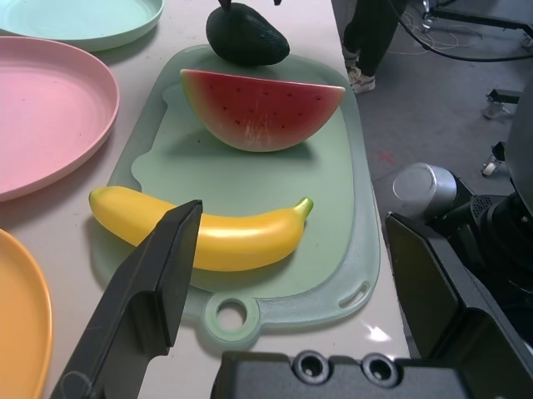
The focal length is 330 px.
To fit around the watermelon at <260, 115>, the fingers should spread 6.1 cm.
